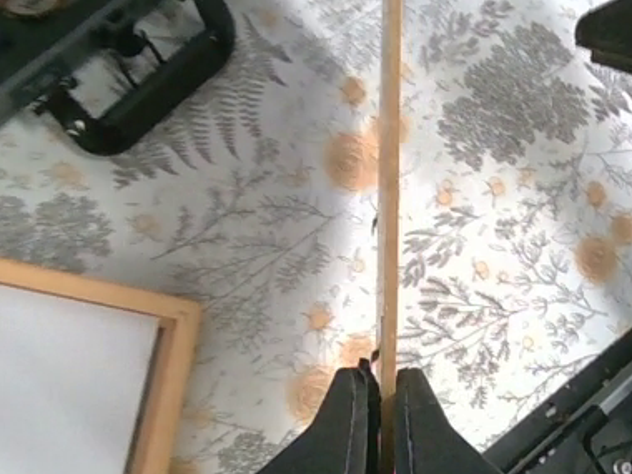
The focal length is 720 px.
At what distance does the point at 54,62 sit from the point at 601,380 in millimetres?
455

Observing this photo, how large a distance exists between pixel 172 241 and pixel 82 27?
14.1cm

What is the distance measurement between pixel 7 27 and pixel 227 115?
0.470ft

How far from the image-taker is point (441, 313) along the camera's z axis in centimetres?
52.9

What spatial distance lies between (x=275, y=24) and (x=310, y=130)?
0.083 metres

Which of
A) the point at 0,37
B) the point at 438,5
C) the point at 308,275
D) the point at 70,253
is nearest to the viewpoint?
the point at 0,37

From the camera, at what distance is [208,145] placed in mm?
513

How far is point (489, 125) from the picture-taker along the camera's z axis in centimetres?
57.0

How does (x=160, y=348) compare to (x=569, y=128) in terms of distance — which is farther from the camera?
(x=569, y=128)

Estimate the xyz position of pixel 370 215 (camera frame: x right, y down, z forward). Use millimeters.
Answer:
(41, -16, 531)

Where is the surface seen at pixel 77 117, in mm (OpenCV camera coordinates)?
(-144, -72, 462)

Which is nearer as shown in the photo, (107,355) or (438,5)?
(107,355)

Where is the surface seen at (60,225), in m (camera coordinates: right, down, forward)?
(-0.161, -0.007, 0.479)

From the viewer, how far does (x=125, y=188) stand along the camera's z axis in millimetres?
493

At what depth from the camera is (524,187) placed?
1.858ft

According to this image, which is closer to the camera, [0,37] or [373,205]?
[0,37]

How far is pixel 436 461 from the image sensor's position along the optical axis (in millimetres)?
89

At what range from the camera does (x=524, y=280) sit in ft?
1.805

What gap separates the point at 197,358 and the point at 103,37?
0.688 feet

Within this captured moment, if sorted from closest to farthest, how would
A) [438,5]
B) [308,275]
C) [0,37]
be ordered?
[0,37] < [308,275] < [438,5]

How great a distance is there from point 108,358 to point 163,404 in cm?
4.8

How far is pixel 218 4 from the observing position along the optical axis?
50.0cm

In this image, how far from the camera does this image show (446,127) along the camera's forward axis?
0.560 meters
